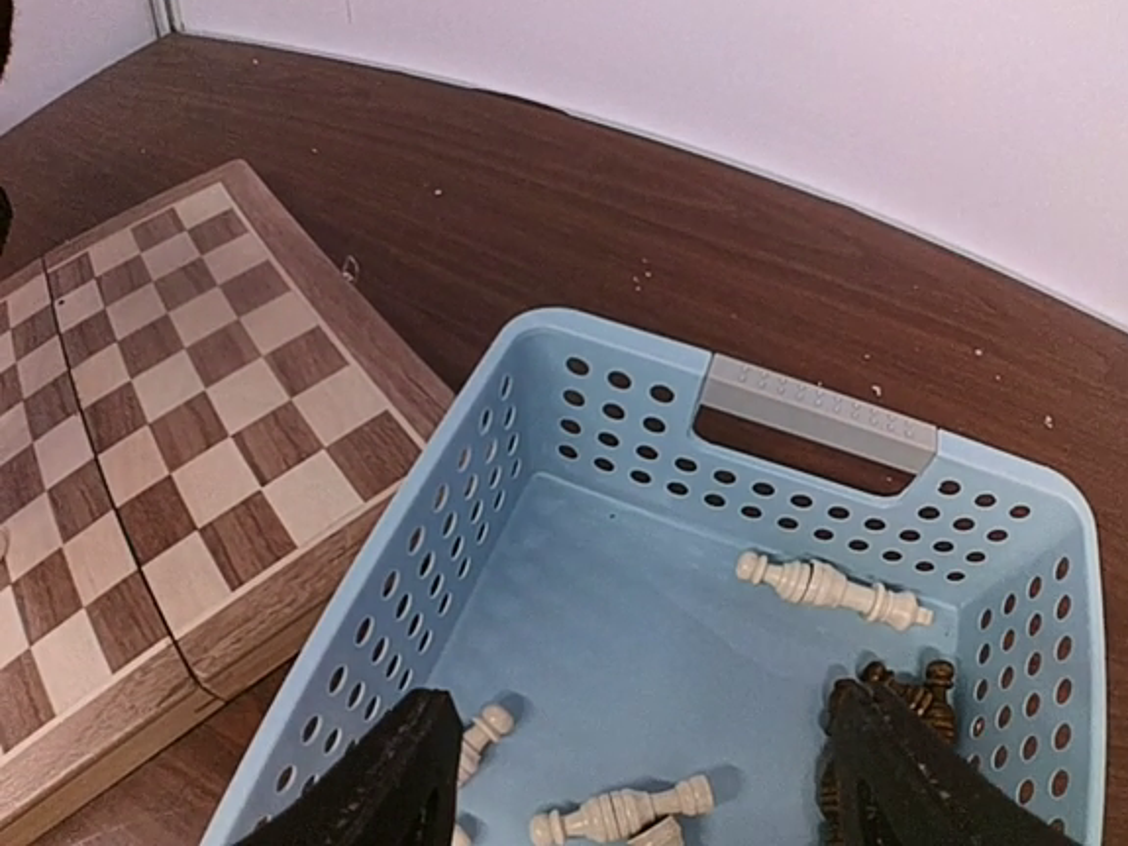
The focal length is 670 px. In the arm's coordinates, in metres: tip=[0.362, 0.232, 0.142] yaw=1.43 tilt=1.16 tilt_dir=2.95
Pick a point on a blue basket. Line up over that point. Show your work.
Blue basket: pixel (546, 562)
Going straight down, the gripper lands at: (605, 800)
Offset right in the image ≈ -0.023 m
Offset up in the image ≈ 0.090 m
Image right, in the arm's axes = (cos(yaw), sin(yaw)) = (cos(1.43), sin(1.43)) = (0.140, 0.990)
Image up, in the arm's axes = (-sin(yaw), cos(yaw)) = (-0.990, 0.140)
Move = offset right · image right + offset up · image up = -0.023 · (0.140, 0.990) + 0.090 · (-0.990, 0.140) = (-0.092, -0.010) m
Goal = tip + move = (0.362, 0.232) + (-0.092, -0.010) = (0.270, 0.222) m
Distance to move = √((-0.092)² + (-0.010)²) = 0.093 m
Lined up before the move (within 0.02 m)? 0.093 ≥ 0.02, so no
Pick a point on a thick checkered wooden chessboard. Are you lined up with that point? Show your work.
Thick checkered wooden chessboard: pixel (216, 419)
Going straight down, the gripper lands at: (605, 800)
Offset right in the image ≈ -0.163 m
Offset up in the image ≈ 0.123 m
Image right, in the arm's axes = (cos(yaw), sin(yaw)) = (cos(1.43), sin(1.43)) = (0.140, 0.990)
Image up, in the arm's axes = (-sin(yaw), cos(yaw)) = (-0.990, 0.140)
Move = offset right · image right + offset up · image up = -0.163 · (0.140, 0.990) + 0.123 · (-0.990, 0.140) = (-0.145, -0.144) m
Goal = tip + move = (0.362, 0.232) + (-0.145, -0.144) = (0.217, 0.088) m
Distance to move = √((-0.145)² + (-0.144)²) = 0.204 m
Lined up (within 0.02 m)? 0.204 ≥ 0.02, so no
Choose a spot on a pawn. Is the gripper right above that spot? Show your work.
Pawn: pixel (491, 727)
Going straight down, the gripper lands at: (605, 800)
Offset right in the image ≈ -0.036 m
Offset up in the image ≈ 0.022 m
Image right, in the arm's axes = (cos(yaw), sin(yaw)) = (cos(1.43), sin(1.43)) = (0.140, 0.990)
Image up, in the arm's axes = (-sin(yaw), cos(yaw)) = (-0.990, 0.140)
Move = offset right · image right + offset up · image up = -0.036 · (0.140, 0.990) + 0.022 · (-0.990, 0.140) = (-0.027, -0.033) m
Goal = tip + move = (0.362, 0.232) + (-0.027, -0.033) = (0.335, 0.199) m
Distance to move = √((-0.027)² + (-0.033)²) = 0.043 m
Lined up (within 0.02 m)? 0.043 ≥ 0.02, so no
